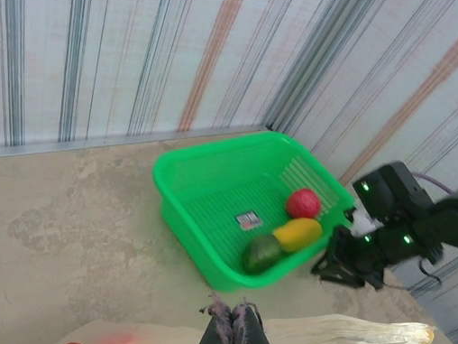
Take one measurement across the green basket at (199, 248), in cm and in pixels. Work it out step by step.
Actual size ≈ 26.6 cm
Edge pixels: (212, 142), (298, 266)
Apparent size = √((298 − 212)² + (266 − 142)²) = 151 px
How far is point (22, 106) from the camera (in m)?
0.562
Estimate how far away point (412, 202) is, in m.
0.436
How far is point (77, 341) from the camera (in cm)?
40.1
